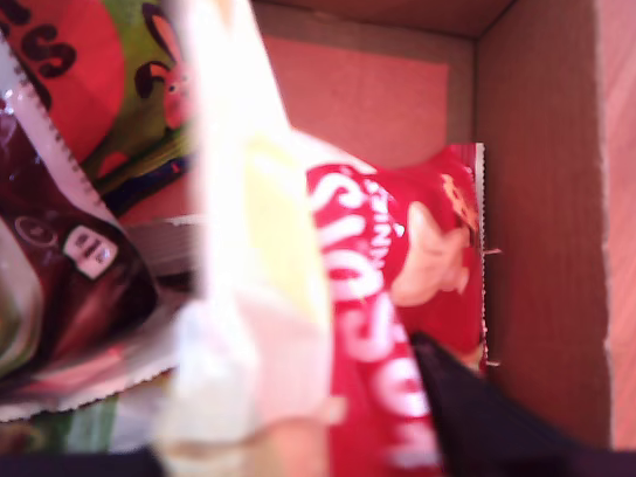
Input: Which of these is closer to the viewer: the point at [629, 125] or the point at [171, 112]?
Output: the point at [171, 112]
Input: which of the point at [167, 140] and the point at [446, 78] does the camera see from farther away
Output: the point at [446, 78]
Input: Is the point at [78, 87] at less than 5.1 centimeters from the camera? Yes or no?
Output: no
Input: If I'm looking through this camera, how far away is the point at [62, 18]? (Unit: centimetres) No need to be exact.
Output: ~12 centimeters
Input: Tell me how far into the scene the point at [572, 8] sits, measured from the camera. (Unit: centimetres) No need to be exact.
Output: ~13 centimeters
Input: How far does the point at [171, 112] sit from the point at [629, 125]? (Unit: centimetres) No need to be exact.
Output: ~16 centimeters
